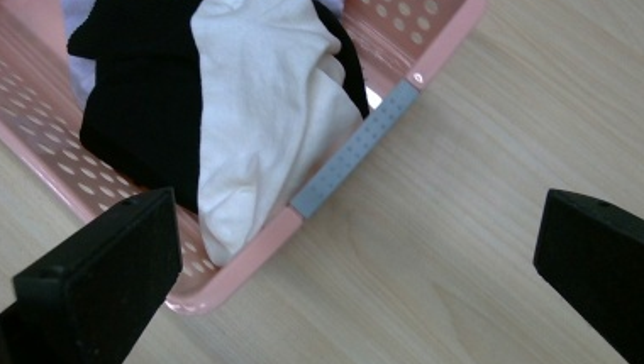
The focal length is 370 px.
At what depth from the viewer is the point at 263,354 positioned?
9.03 inches

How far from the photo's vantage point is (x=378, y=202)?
0.243 m

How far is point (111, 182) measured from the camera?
211 millimetres

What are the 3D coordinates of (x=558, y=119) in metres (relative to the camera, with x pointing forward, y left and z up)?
(0.250, -0.163, 0.043)

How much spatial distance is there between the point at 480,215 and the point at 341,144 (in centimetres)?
11.0

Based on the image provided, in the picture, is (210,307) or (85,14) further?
(85,14)

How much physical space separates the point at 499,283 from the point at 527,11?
19.6 centimetres

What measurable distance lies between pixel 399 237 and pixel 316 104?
10.5cm

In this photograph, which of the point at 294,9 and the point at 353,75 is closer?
the point at 294,9

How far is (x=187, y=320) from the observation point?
234mm

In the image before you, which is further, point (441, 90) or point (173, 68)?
point (441, 90)

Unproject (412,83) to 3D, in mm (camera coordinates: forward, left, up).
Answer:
(169, -42, 45)

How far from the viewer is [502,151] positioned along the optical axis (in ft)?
0.810

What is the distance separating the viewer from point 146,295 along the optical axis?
77mm

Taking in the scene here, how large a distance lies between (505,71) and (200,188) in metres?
0.219

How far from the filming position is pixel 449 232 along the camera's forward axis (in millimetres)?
238

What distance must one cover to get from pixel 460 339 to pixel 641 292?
0.183 metres

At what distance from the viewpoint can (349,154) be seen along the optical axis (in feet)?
0.537

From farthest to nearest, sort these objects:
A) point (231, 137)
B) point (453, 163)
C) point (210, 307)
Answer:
point (453, 163), point (231, 137), point (210, 307)

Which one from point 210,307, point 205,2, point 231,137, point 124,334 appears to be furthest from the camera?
point 205,2

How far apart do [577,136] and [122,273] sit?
0.922 ft

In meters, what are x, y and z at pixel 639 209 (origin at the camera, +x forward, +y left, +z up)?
(0.239, -0.209, -0.018)

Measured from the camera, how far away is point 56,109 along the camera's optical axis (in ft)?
0.806
